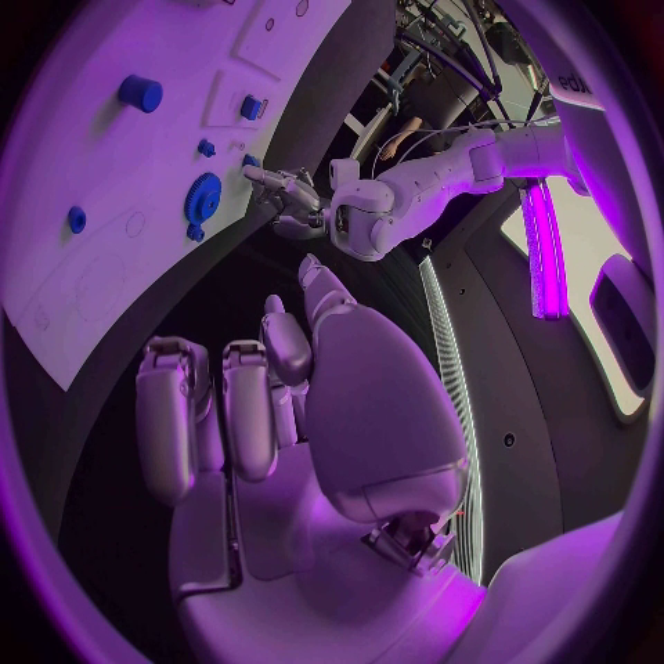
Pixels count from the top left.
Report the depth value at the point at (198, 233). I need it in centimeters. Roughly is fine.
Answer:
21 cm
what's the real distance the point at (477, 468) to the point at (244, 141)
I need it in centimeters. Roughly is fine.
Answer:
175 cm
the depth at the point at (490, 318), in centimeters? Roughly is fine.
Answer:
139 cm
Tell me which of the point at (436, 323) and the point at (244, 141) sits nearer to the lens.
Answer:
the point at (244, 141)
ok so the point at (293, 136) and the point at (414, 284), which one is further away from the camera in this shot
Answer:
the point at (414, 284)
